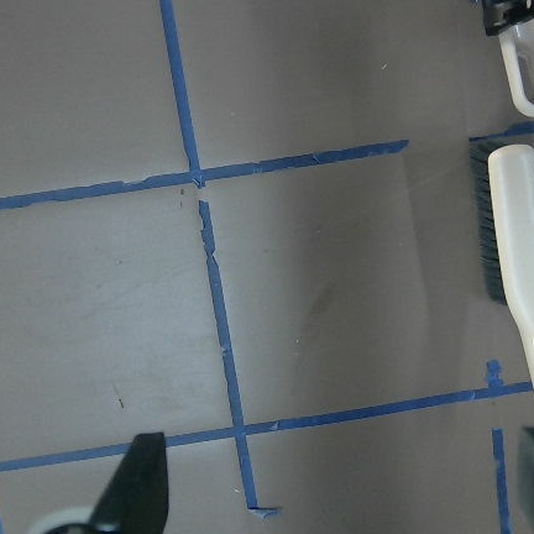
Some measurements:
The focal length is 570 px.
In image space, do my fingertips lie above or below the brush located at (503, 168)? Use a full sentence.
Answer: The fingertips appear below the brush located at (503, 168) in the picture.
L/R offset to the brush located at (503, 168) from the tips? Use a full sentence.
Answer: For the fingers to line up with the brush located at (503, 168), the hand should shift 15.1 cm to the right.
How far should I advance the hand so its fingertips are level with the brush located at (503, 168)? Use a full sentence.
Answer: Ignoring sideways offset, the brush located at (503, 168) is ahead of the fingertips along the tool axis by 30.6 cm.
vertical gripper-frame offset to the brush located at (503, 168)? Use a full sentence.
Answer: The gripper's vertical error to the brush located at (503, 168), expressed in its own frame, is 8.0 cm up.
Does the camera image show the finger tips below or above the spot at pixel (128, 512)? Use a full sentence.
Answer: In the camera image, the finger tips are above the spot at pixel (128, 512).
